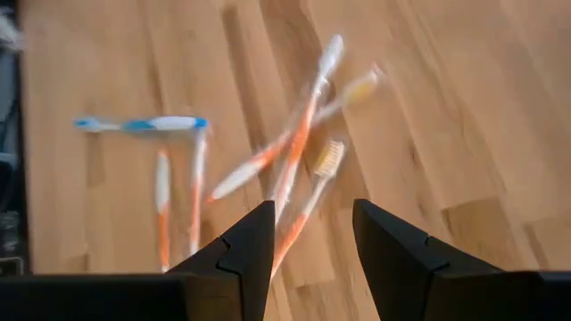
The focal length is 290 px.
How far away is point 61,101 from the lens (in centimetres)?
36.5

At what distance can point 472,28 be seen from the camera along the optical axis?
21.3 centimetres

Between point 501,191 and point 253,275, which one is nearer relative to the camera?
point 253,275

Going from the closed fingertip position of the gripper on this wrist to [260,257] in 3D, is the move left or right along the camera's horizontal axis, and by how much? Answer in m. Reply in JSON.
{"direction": "left", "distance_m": 0.018}

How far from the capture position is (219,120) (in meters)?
0.277

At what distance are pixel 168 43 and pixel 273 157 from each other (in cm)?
18.5

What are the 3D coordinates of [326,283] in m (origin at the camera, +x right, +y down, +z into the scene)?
(0.028, 0.095, 0.223)

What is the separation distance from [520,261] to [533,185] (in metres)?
0.051

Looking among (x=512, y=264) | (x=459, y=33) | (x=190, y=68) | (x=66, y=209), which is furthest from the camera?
(x=66, y=209)

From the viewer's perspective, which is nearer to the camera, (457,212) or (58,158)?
(457,212)

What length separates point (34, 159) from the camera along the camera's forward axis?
367 mm

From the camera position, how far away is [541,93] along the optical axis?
0.193 metres

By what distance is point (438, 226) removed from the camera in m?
0.203

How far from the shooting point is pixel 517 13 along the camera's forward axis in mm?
205

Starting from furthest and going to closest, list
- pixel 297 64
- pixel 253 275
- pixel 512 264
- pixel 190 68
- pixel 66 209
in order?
pixel 66 209 > pixel 190 68 > pixel 297 64 > pixel 512 264 > pixel 253 275

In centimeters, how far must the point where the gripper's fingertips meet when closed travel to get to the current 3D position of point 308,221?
12.8

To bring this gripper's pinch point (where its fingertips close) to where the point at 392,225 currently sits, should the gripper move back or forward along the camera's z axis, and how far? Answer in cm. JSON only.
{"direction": "back", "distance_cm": 2.8}

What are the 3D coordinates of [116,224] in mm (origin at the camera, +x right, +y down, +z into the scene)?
(-185, 66, 303)

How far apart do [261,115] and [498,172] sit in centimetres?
18.7

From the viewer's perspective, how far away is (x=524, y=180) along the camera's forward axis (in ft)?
0.621

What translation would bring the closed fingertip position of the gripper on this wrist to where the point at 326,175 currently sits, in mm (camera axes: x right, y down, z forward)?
(19, -8, 125)

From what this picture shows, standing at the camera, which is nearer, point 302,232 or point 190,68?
point 302,232

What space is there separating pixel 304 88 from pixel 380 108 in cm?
6.7

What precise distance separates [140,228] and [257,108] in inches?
6.74

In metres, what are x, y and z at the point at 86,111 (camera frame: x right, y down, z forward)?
(-0.246, -0.060, 0.345)

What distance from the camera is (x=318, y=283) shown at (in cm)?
22.5

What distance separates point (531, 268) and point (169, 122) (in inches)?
12.42
